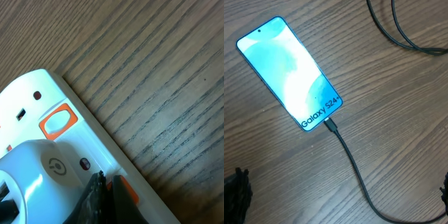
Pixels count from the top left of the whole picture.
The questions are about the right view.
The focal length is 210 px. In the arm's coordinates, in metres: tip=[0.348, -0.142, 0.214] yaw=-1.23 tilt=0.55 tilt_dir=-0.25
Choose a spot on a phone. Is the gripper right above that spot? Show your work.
Phone: pixel (288, 72)
Spot straight below the gripper: (299, 131)
Gap right in the picture ≈ -0.018 m
Gap up in the picture ≈ 0.085 m
Picture right, in the arm's axes = (cos(yaw), sin(yaw)) = (cos(-1.23), sin(-1.23)) = (0.334, -0.942)
Picture up, in the arm's axes = (-sin(yaw), cos(yaw)) = (0.942, 0.334)
Move = gap right × picture right + gap up × picture up = -0.018 × (0.334, -0.942) + 0.085 × (0.942, 0.334) = (0.074, 0.045) m
Target = tip + move = (0.348, -0.142) + (0.074, 0.045) = (0.422, -0.097) m
Distance to move = √(0.074² + 0.045²) = 0.087 m
Lined up (within 0.02 m)? 0.087 ≥ 0.02, so no
